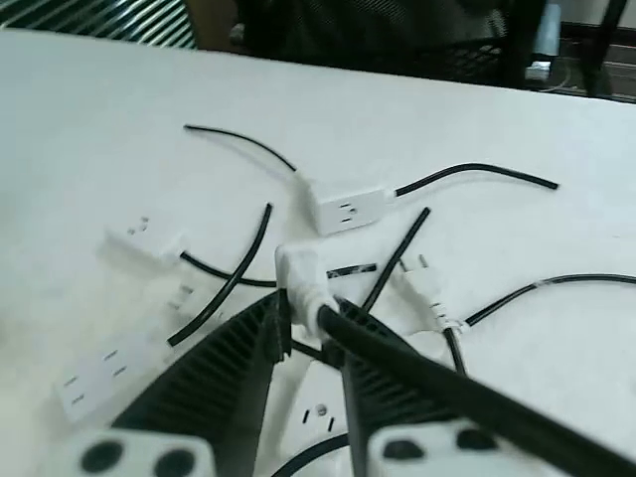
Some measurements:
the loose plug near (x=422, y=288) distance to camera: 25.4cm
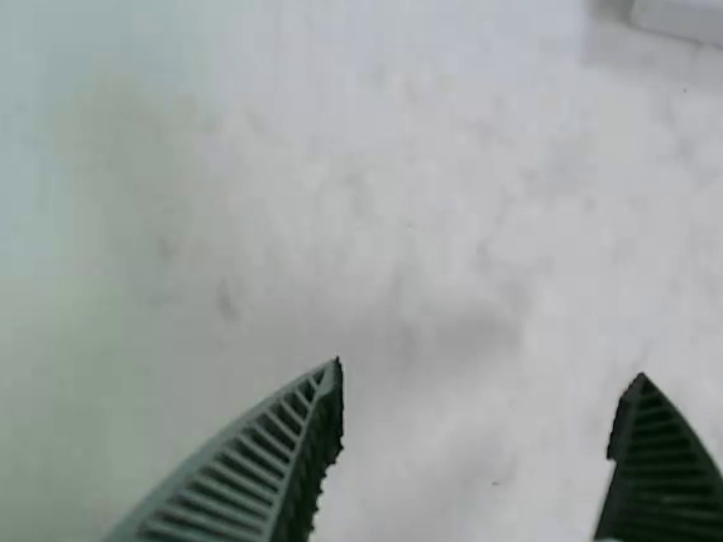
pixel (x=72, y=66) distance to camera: 19.3cm
